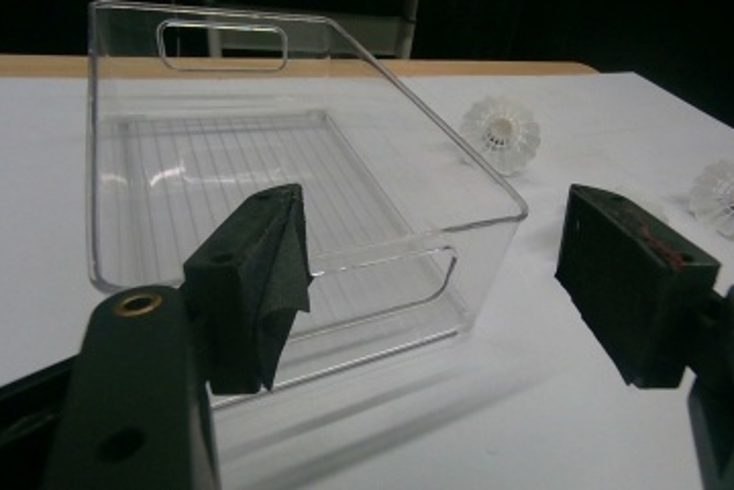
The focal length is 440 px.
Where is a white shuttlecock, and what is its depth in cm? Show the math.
Location: (498, 129)
Endpoints: (476, 103), (530, 157)
Size in pixels = √((530 − 476)² + (157 − 103)²) = 76 px
Real size ≈ 6.2 cm
Depth = focal length × real size ÷ size in pixels = 440 × 6.2 ÷ 76 = 35.9 cm
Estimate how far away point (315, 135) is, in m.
0.353
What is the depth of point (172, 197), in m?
0.265
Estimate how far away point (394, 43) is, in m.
1.782
